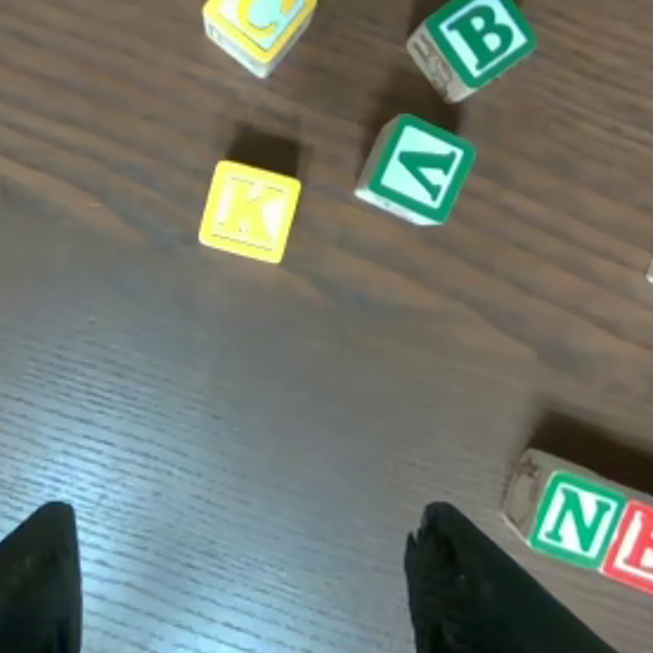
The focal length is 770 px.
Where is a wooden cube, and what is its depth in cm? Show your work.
Position in the image: (474, 39)
Edge pixels: (446, 5), (496, 76)
Apparent size = sqrt((496 - 446)^2 + (76 - 5)^2) = 87 px
Real size ≈ 3.0 cm
Distance = focal length * real size / apparent size = 770 * 3.0 / 87 = 26.6 cm
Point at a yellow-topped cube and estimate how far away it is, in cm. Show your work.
Position in the image: (251, 195)
Edge pixels: (210, 201), (292, 222)
Apparent size = sqrt((292 - 210)^2 + (222 - 201)^2) = 85 px
Real size ≈ 3.0 cm
Distance = focal length * real size / apparent size = 770 * 3.0 / 85 = 27.2 cm
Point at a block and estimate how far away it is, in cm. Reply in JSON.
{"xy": [259, 13], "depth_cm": 26.5}
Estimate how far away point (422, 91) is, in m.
0.296
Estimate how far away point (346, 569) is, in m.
0.307
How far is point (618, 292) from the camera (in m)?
0.301
